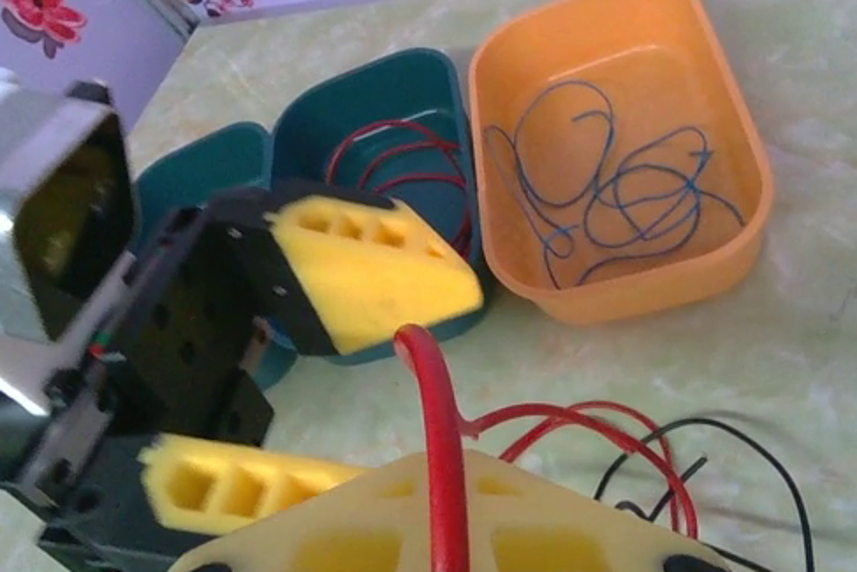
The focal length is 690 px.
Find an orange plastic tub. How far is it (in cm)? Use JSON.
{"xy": [627, 178], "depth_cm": 47.0}
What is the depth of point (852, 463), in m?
0.330
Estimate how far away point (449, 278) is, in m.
0.200
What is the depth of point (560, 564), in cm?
7.1
